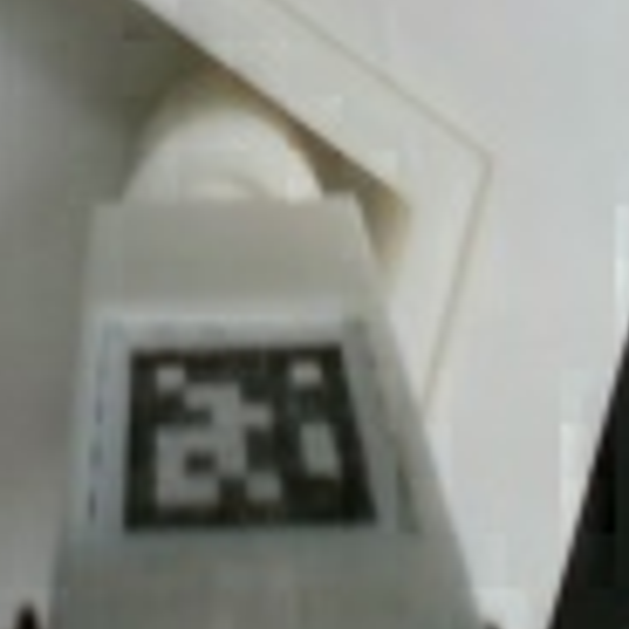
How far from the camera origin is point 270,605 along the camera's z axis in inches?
2.95

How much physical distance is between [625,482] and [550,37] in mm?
55

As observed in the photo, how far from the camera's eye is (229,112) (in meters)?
0.140

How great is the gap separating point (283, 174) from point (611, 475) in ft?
0.219

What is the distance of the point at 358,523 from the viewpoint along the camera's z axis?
3.19 inches

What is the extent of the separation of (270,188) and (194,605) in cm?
6.6

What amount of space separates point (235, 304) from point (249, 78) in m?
0.038

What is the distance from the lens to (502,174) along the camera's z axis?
0.140 metres

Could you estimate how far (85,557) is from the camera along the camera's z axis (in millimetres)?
77

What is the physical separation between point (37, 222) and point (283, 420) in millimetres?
83

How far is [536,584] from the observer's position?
14.7 cm

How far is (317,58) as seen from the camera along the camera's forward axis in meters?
0.135

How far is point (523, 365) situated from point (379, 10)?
3.2 centimetres

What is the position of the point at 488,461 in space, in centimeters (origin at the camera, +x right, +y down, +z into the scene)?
(2.2, 1.0, 14.4)

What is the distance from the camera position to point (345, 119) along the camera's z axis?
13.7 centimetres

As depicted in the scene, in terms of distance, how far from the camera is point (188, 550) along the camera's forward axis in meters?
0.078

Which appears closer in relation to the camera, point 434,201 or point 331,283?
point 331,283

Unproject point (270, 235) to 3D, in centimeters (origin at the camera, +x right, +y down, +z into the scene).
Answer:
(-0.4, -0.4, 10.9)

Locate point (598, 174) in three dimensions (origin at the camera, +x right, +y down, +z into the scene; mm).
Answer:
(35, -10, 141)

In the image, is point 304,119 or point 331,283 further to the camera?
point 304,119
